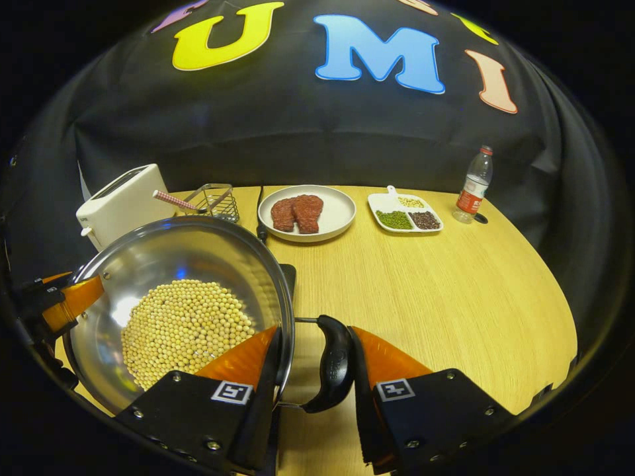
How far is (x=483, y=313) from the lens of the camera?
0.813ft

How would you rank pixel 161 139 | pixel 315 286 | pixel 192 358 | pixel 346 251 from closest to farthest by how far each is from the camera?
pixel 192 358 → pixel 315 286 → pixel 346 251 → pixel 161 139

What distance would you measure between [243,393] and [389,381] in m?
0.064

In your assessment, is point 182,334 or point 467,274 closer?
point 182,334

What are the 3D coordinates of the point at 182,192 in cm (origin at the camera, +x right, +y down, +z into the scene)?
(-44.2, -17.6, 58.4)

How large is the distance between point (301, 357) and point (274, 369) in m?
0.153

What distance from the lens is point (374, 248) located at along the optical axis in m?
0.382

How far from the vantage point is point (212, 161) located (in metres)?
0.529

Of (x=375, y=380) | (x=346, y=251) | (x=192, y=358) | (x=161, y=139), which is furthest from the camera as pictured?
(x=161, y=139)

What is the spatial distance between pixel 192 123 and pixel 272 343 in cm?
63.7

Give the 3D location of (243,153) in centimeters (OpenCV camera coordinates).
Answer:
(-20.4, -27.0, 52.1)

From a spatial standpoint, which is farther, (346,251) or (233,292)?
(346,251)

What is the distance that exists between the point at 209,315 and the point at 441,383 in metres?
0.216

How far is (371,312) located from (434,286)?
0.126 metres

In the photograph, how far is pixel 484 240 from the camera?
1.292 ft

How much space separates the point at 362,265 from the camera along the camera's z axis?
34.7 centimetres

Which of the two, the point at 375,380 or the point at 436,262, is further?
the point at 436,262

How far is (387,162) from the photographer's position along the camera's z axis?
540mm

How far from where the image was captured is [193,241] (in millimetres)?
227

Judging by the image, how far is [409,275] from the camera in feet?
1.073

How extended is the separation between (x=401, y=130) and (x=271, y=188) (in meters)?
0.411

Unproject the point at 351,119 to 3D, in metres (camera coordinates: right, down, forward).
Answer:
(0.090, -0.346, 0.462)

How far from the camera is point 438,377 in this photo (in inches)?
2.38
